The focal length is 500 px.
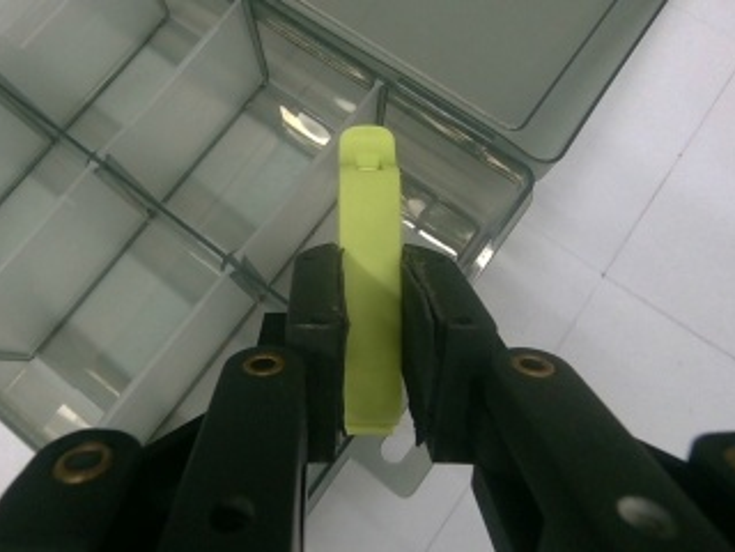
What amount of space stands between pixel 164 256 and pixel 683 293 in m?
0.172

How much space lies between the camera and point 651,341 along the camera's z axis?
0.166m

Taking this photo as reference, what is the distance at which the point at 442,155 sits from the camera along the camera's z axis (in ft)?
0.574

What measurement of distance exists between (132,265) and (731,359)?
19.6cm

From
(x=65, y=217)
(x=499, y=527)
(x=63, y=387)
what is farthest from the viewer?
(x=63, y=387)

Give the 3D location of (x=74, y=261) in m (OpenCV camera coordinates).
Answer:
(-0.089, -0.005, 0.145)

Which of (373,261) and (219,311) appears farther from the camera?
(219,311)

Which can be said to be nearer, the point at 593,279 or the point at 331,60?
the point at 331,60

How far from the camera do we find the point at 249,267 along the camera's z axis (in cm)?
13.3

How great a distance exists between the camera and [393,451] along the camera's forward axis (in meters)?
0.126

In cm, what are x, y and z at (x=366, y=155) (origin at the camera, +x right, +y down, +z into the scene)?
(0.0, -2.6, 10.7)

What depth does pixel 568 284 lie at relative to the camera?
0.169 m

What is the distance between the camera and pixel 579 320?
0.546ft

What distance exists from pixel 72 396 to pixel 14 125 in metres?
0.090

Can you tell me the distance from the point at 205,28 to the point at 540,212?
0.139 meters

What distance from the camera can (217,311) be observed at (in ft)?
0.437

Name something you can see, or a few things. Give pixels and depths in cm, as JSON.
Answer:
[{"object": "box", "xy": [74, 208], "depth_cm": 13.1}, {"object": "flat yellow-green strip", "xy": [370, 288], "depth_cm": 9.9}]

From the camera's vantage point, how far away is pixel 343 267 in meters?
0.097
